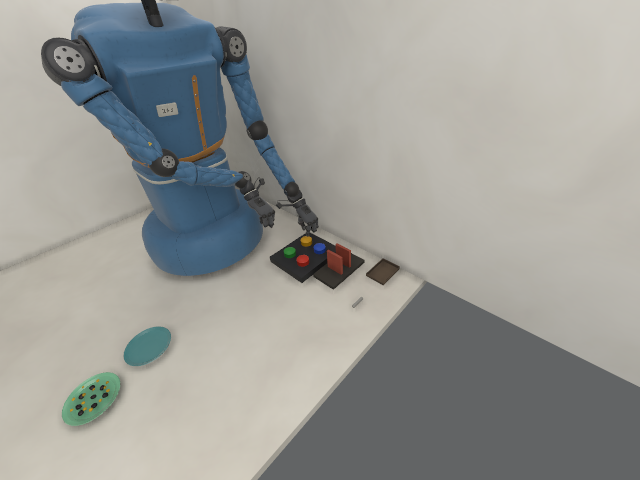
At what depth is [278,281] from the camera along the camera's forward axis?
1.26 metres

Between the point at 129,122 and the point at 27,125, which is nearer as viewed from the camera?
the point at 129,122

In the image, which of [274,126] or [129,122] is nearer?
[129,122]

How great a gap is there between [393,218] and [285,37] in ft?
2.68

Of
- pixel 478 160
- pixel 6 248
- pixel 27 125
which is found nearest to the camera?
pixel 478 160

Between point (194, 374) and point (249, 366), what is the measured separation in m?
0.18

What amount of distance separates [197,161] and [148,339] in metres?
0.72

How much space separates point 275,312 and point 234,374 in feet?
0.88

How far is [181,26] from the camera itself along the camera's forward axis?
868mm

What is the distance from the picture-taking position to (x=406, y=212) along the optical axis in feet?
3.62

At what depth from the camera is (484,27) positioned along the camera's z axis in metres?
0.68

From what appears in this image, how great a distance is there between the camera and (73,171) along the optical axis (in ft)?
4.97

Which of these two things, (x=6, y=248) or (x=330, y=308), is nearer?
(x=330, y=308)

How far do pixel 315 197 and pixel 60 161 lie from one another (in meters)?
1.32

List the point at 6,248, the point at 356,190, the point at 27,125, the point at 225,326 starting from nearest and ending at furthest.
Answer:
1. the point at 225,326
2. the point at 356,190
3. the point at 27,125
4. the point at 6,248

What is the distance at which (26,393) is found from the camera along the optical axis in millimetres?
936

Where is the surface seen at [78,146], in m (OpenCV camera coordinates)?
(-1.263, -0.489, 1.490)

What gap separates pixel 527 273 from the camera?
891 mm

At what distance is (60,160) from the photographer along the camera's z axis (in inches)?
57.50

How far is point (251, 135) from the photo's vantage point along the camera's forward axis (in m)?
1.24

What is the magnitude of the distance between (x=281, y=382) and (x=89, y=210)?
1532mm

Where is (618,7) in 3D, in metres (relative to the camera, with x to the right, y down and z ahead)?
(0.557, -0.434, 0.531)

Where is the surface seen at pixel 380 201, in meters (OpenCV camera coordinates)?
(0.248, -0.158, 1.166)
